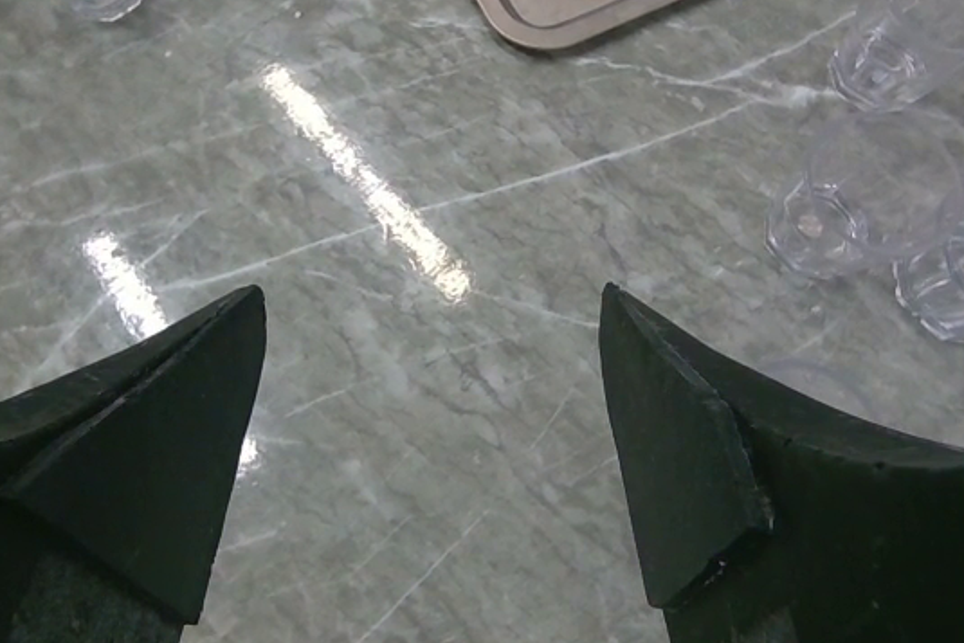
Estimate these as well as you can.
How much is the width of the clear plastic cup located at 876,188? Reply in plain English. Just about 10.6cm.
